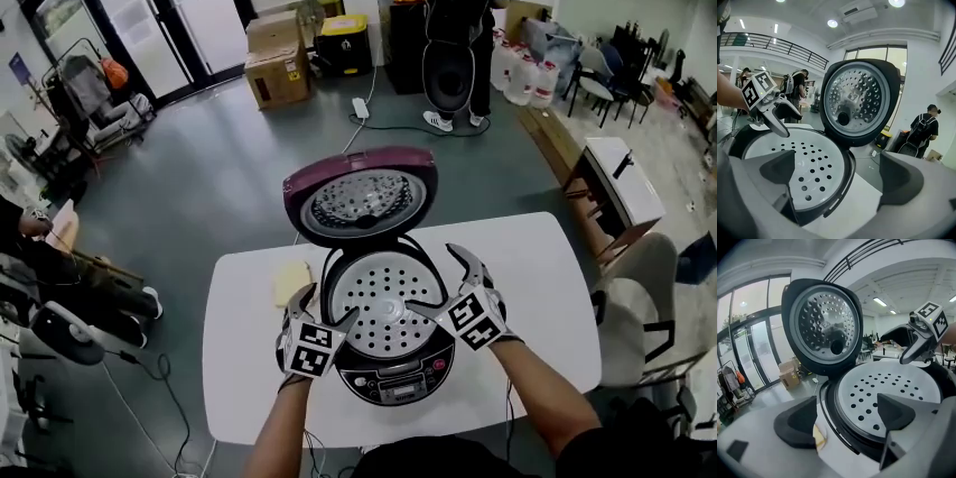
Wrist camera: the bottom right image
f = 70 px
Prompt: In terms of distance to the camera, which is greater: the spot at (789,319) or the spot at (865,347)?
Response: the spot at (865,347)

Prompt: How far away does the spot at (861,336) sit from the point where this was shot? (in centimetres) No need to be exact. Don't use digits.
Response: twenty-seven centimetres

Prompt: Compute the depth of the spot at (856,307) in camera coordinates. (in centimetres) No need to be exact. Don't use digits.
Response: twenty-two centimetres

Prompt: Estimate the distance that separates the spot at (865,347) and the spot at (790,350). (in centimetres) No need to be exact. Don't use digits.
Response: three hundred thirty-four centimetres

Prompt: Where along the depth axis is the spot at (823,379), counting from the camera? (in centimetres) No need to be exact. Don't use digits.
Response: two hundred one centimetres

